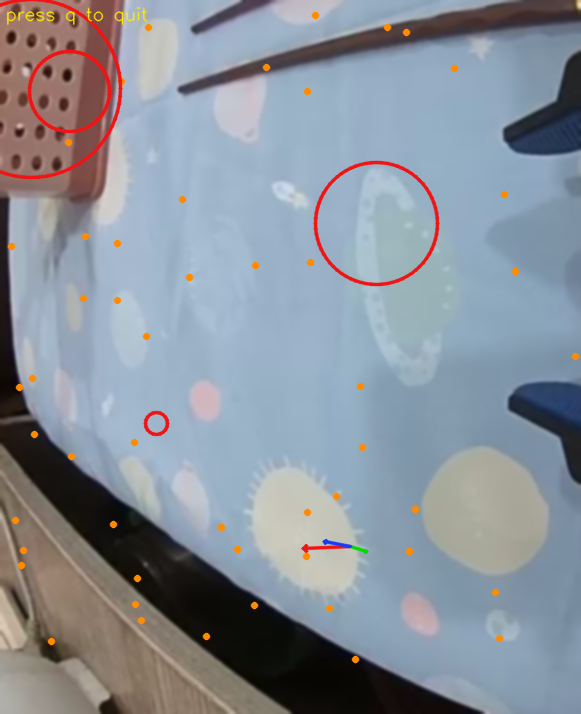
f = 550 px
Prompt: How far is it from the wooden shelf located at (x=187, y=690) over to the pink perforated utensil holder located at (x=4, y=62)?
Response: Estimated: 35.0 cm.

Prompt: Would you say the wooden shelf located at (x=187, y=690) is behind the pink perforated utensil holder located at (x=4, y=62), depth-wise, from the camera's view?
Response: No

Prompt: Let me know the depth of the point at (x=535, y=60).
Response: About 13.5 cm.

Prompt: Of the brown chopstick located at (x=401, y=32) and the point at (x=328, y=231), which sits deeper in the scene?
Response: The point at (x=328, y=231), by depth.

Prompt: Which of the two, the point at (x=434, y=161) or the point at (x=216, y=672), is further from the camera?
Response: It would be the point at (x=216, y=672).

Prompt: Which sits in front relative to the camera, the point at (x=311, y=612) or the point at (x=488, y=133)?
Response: The point at (x=488, y=133) is the nearer one.

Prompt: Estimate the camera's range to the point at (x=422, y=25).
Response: 15.6 cm or so.

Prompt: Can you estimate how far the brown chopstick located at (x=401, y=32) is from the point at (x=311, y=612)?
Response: Somewhere around 25.3 cm.

